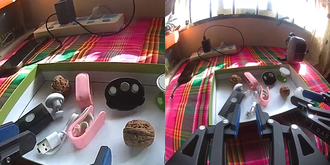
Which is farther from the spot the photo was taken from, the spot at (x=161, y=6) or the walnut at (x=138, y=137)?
The spot at (x=161, y=6)
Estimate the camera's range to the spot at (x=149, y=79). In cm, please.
20.9cm
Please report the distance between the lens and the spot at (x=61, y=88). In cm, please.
22.9cm
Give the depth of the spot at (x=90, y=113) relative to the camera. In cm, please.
19.1cm
